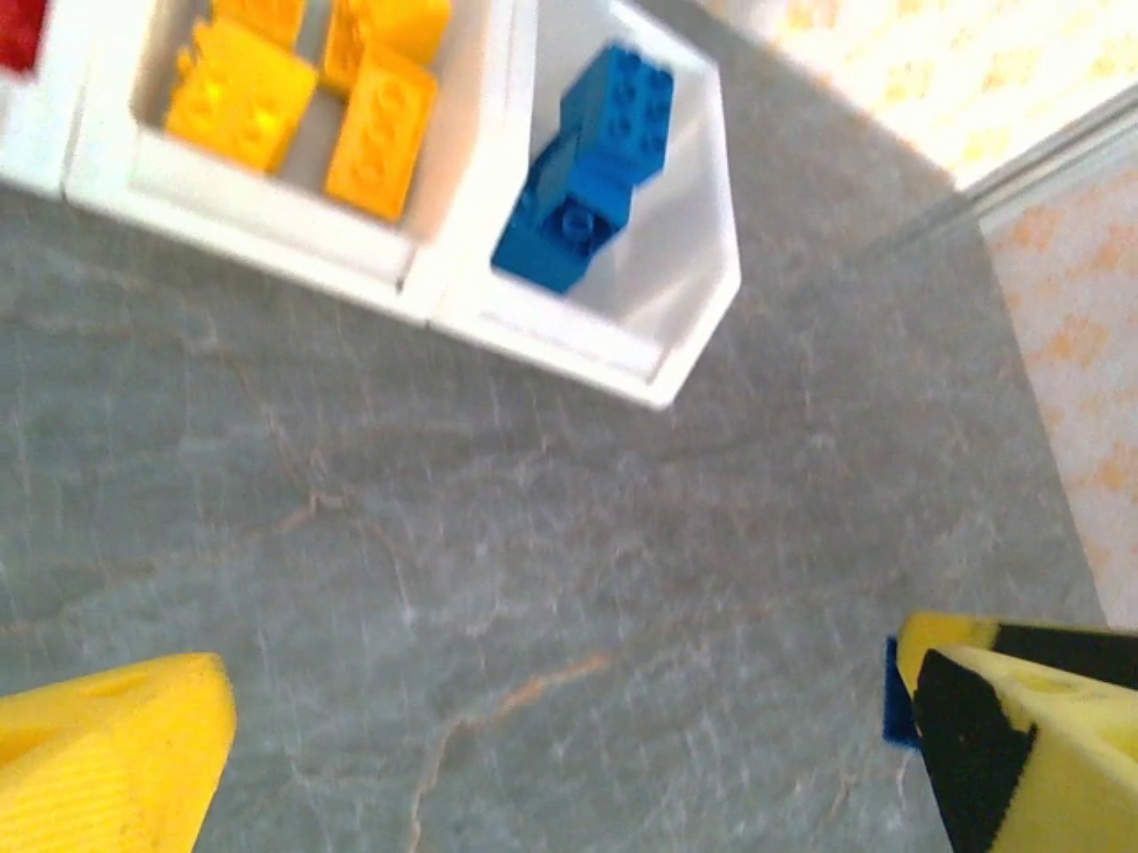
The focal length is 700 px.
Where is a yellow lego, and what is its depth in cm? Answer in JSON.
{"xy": [393, 96], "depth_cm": 29.3}
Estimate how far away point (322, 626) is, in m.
0.235
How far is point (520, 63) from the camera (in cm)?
27.2
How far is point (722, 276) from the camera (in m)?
0.304
